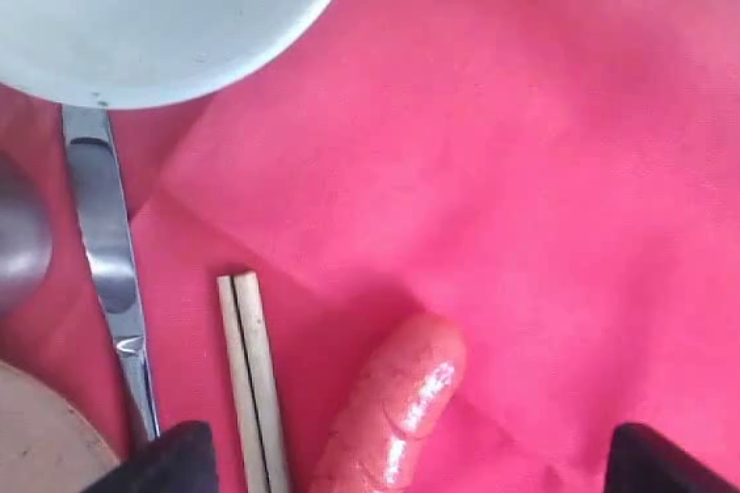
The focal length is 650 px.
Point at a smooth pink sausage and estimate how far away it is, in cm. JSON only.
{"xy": [407, 383], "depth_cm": 18.6}
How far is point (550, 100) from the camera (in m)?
0.197
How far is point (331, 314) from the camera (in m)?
0.207
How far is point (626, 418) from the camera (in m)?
0.202
